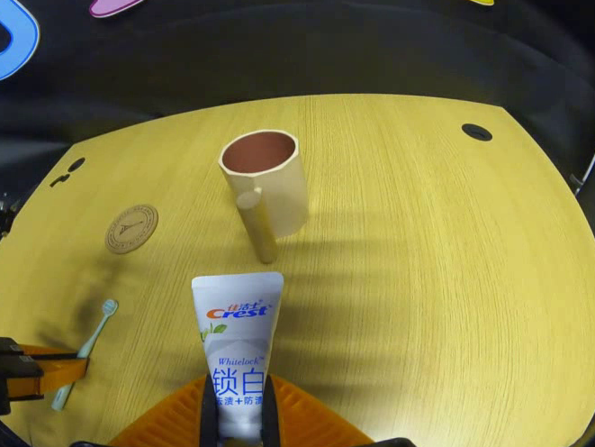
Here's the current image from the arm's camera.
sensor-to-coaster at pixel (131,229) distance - 37.4 centimeters
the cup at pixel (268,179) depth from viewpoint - 26.0 centimeters
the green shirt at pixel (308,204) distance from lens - not found
